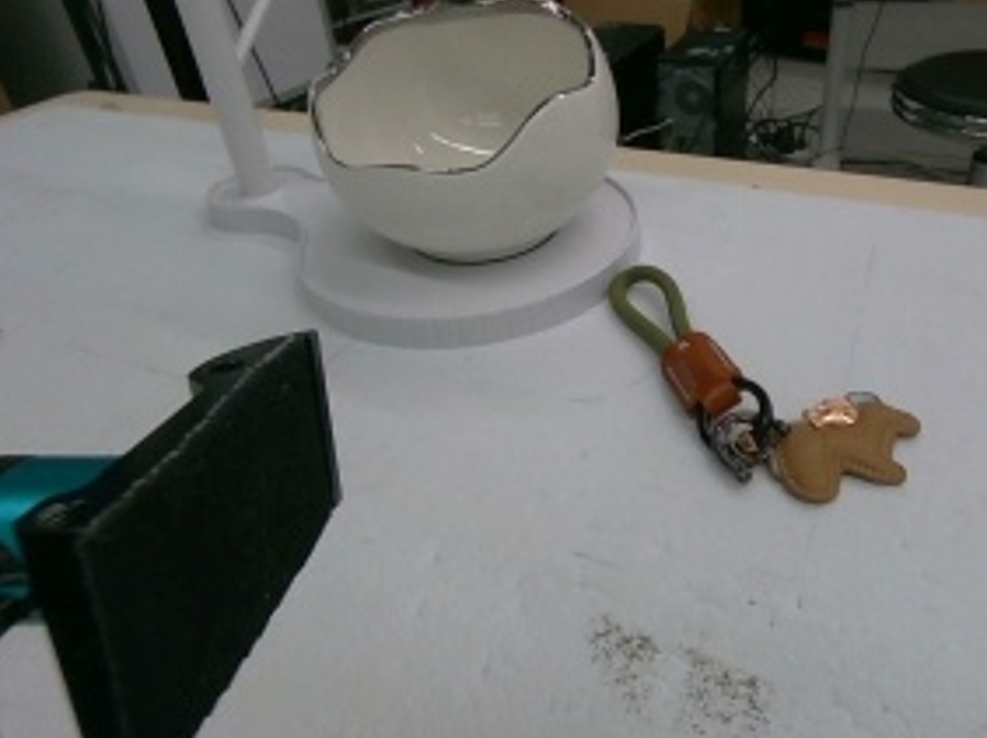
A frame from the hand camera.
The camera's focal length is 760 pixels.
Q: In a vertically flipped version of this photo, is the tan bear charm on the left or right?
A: right
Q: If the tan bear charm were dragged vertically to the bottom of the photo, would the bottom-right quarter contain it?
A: yes
